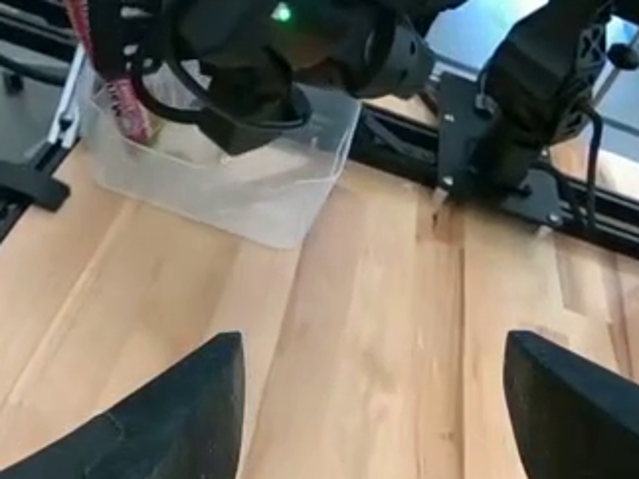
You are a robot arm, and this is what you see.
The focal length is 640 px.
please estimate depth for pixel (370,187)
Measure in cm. 58.3 cm
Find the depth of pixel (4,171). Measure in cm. 45.9 cm
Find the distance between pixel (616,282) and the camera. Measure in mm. 594 mm
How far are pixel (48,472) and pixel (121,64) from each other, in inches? 12.8 in
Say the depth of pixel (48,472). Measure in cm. 6.0 cm
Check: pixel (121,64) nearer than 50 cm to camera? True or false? true
